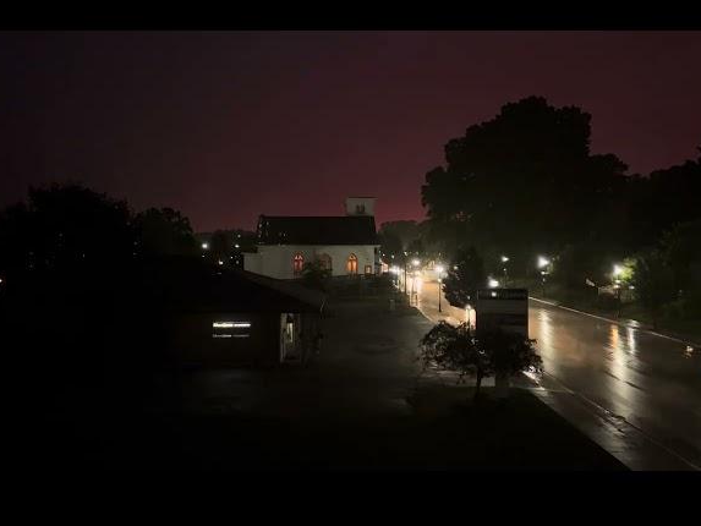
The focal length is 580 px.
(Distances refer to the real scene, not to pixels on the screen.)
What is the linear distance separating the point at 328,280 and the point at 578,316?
2564 centimetres

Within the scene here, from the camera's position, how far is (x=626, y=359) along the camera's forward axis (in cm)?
2804

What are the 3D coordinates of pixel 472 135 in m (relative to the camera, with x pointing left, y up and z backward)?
(-15.34, 16.04, -73.06)

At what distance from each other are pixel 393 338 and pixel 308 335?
6.41 m

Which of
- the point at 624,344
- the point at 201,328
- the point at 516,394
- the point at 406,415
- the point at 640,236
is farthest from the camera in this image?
the point at 640,236

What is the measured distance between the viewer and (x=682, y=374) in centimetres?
2428

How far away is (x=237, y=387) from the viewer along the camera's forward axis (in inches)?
791

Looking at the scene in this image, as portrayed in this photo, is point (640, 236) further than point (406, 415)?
Yes

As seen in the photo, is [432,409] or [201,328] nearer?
[432,409]

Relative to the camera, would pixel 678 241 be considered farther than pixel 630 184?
No

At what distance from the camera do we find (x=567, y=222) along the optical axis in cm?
6768

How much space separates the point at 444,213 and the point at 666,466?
6379 cm

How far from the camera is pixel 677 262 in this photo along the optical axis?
42.9 metres

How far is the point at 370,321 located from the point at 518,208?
116 feet

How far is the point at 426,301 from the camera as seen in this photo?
5760 centimetres

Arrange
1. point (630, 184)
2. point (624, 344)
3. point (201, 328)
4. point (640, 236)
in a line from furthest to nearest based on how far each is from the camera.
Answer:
point (630, 184) > point (640, 236) > point (624, 344) > point (201, 328)

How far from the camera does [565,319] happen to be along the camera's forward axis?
43.9 m

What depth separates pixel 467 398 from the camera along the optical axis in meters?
18.9

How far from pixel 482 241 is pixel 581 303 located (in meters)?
20.8

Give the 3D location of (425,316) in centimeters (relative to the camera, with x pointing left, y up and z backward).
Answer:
(-561, -400, -4403)

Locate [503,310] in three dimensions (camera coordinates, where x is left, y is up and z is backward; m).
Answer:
(-5.46, -1.68, -20.98)

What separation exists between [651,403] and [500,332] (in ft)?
20.6

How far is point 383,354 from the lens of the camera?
27.4m
